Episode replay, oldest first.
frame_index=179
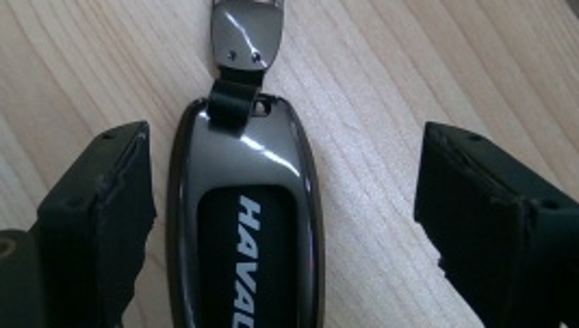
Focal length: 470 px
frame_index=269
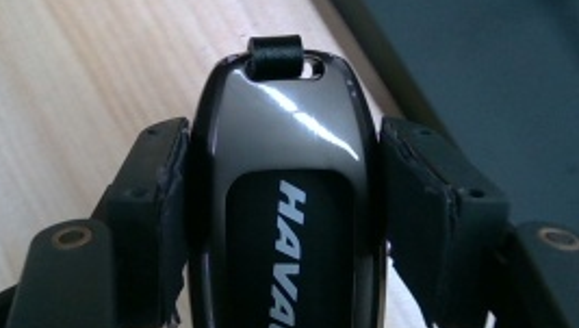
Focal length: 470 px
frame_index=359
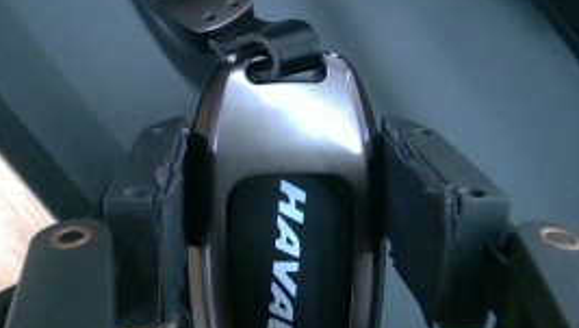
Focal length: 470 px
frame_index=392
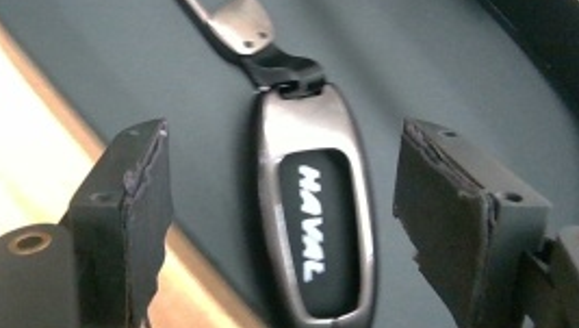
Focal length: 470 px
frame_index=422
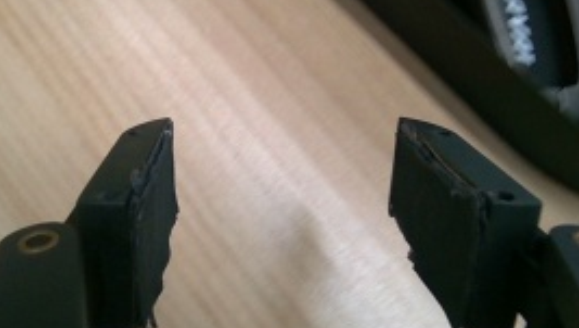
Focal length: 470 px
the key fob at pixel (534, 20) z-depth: 16.8 cm
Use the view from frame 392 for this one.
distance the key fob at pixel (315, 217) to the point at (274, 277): 2.3 cm
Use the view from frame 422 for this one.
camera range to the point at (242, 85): 16.1 cm
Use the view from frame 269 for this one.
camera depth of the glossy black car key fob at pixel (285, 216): 8.6 cm
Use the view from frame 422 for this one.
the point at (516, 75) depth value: 14.5 cm
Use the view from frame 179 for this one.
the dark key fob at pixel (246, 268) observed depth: 12.9 cm
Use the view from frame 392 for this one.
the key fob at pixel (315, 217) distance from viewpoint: 15.5 cm
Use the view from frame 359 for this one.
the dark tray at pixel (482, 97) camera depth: 15.5 cm
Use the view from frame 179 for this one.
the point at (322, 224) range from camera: 13.3 cm
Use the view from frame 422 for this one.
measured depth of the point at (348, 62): 16.9 cm
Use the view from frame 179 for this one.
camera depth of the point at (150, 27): 13.5 cm
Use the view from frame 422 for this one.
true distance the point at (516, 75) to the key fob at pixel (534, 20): 3.7 cm
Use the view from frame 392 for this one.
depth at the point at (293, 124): 15.3 cm
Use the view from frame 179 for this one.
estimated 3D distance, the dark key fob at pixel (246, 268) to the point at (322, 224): 2.4 cm
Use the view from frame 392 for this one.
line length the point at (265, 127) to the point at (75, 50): 7.3 cm
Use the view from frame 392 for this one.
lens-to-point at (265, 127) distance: 15.1 cm
